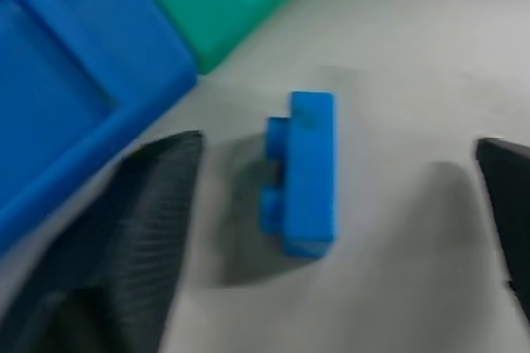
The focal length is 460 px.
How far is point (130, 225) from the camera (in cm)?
6.7
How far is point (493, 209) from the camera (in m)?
0.096
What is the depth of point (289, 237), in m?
0.087
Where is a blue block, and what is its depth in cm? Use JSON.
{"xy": [297, 213], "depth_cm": 8.9}
